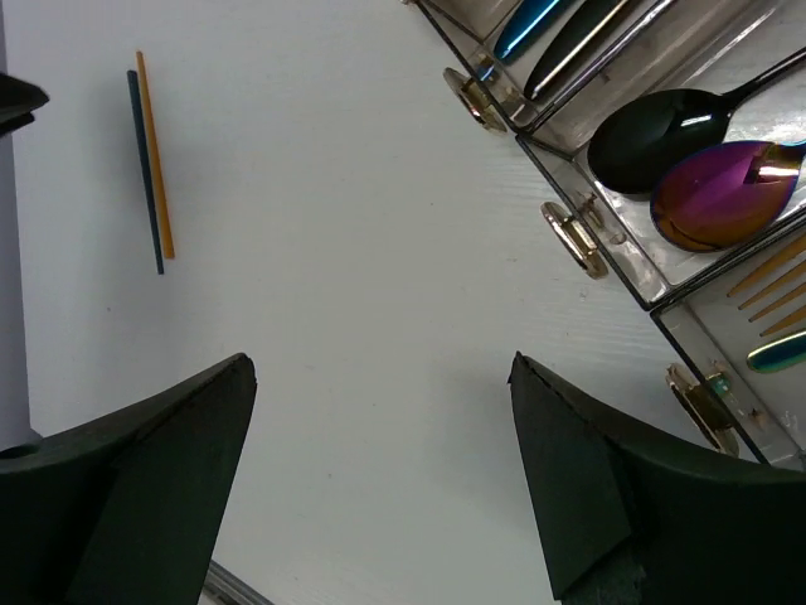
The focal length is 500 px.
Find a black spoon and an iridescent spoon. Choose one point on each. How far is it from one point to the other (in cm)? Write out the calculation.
Black spoon: pixel (655, 139), depth ≈ 19.5 cm
Iridescent spoon: pixel (723, 195), depth ≈ 17.8 cm
Gap across the image ≈ 3.1 cm
Depth gap = 19.5 − 17.8 = 1.7 cm
Straight-line distance = √(gap across the image² + depth gap²) = √(3.1² + 1.7²) = 3.5 cm
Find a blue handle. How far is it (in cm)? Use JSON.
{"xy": [530, 27], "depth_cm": 23.5}
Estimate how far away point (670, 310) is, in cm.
18.7
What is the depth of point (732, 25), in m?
0.193
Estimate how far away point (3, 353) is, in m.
0.692
